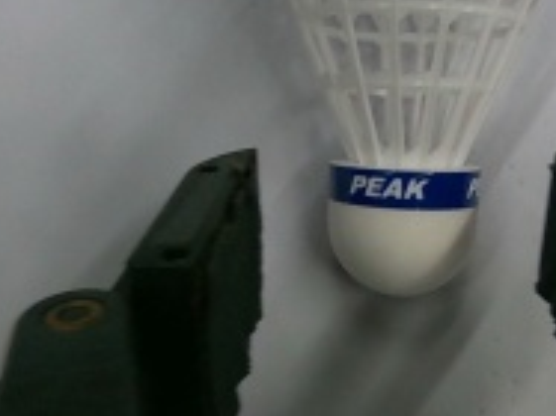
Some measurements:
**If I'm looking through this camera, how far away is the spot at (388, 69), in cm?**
9.4 cm

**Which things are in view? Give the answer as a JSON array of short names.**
["white shuttlecock", "dark gripper jaws", "pale grey surface"]

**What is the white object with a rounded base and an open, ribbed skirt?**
It is a shuttlecock, as used in badminton.

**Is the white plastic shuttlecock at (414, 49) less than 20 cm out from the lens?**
yes

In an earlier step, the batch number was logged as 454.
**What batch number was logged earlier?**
The batch number logged earlier was 454.

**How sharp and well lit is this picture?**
The picture is rather soft and low in detail, with dim, greyish lighting and soft shadows.

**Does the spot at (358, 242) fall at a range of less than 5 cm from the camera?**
no

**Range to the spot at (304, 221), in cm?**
12.5 cm

